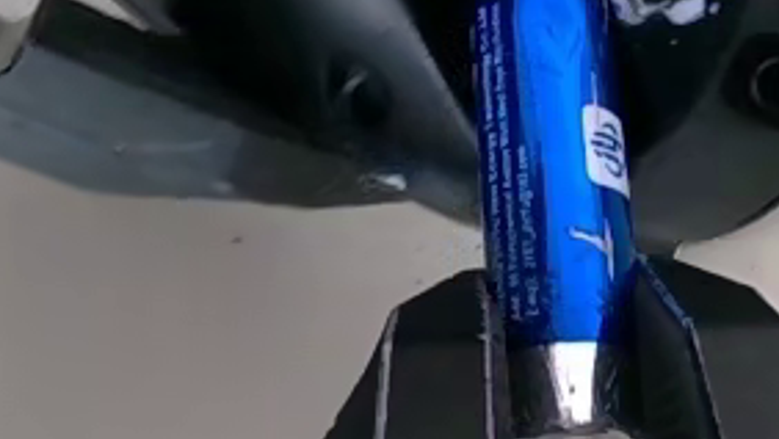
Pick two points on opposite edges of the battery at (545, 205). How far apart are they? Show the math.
Physical size ~ 1.3 cm
Edge pixels: (484, 210), (628, 200)
Size in pixels = sqrt((628 - 484)**2 + (210 - 200)**2) = 144 px
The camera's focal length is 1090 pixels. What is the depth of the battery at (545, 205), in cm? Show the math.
Distance = focal length * physical size / size in pixels = 1090 * 1.3 / 144 = 9.8 cm
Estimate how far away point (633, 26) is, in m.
0.106
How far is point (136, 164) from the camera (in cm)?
11.3
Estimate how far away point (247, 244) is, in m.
0.154
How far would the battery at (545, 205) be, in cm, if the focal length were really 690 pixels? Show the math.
Distance = focal length * physical size / size in pixels = 690 * 1.3 / 144 = 6.2 cm
